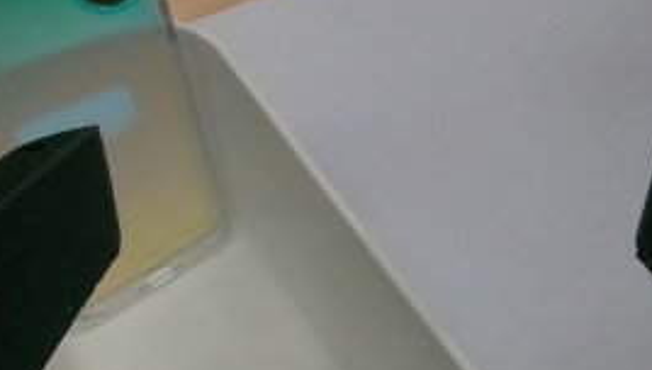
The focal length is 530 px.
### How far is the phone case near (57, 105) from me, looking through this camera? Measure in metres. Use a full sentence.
The phone case near (57, 105) lies at roughly 0.174 metres from the camera.

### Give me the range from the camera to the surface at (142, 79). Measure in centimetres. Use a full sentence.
Looking through the camera, the surface at (142, 79) is about 18.5 centimetres away.

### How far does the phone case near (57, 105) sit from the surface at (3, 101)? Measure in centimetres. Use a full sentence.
The 3D distance between the surface at (3, 101) and the phone case near (57, 105) comes to 1.6 centimetres.

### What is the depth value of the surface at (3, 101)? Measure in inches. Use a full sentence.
Along the camera's viewing axis, the surface at (3, 101) is 6.4 inches out.

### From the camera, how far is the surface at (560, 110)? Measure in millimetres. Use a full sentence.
The surface at (560, 110) sits 318 millimetres from the camera.

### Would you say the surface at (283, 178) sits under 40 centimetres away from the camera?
yes

